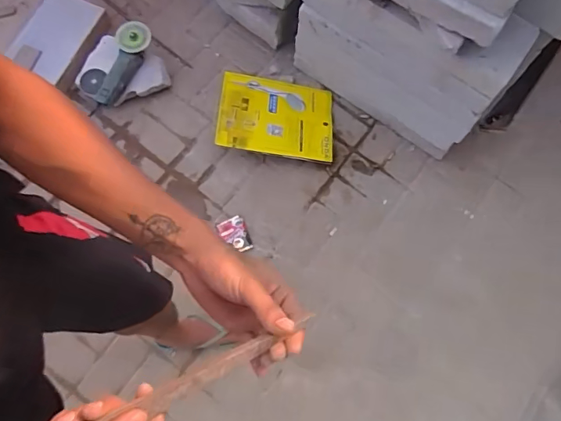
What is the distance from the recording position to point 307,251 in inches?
53.86

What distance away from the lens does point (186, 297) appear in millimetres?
1266

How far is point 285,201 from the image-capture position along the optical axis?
1.395 meters

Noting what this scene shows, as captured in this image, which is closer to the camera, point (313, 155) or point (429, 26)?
point (429, 26)

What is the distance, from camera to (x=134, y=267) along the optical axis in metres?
0.721

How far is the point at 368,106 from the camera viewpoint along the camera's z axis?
1.406 m

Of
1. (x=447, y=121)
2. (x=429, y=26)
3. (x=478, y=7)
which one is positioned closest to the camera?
(x=478, y=7)

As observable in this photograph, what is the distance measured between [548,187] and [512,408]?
647 mm

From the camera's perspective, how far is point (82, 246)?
2.060 ft

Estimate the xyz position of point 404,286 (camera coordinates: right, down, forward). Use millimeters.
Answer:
(358, 219, 1317)

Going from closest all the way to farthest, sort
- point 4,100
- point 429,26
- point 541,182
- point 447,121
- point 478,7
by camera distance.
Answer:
point 4,100
point 478,7
point 429,26
point 447,121
point 541,182

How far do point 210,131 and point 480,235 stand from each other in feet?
2.899

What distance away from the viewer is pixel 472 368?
1.259 meters

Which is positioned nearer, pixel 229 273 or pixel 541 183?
pixel 229 273

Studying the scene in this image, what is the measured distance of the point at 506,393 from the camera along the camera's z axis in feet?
4.097

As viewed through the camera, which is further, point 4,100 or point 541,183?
point 541,183

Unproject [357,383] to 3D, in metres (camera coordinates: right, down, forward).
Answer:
(0.213, 0.477, 1.273)

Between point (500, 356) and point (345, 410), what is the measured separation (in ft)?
1.502

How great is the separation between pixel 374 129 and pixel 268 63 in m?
0.410

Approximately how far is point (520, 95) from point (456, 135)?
238 millimetres

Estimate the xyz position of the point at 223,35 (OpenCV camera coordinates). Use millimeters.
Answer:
(-191, -590, 1525)

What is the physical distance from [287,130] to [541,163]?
0.797 meters

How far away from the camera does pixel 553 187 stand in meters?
1.362
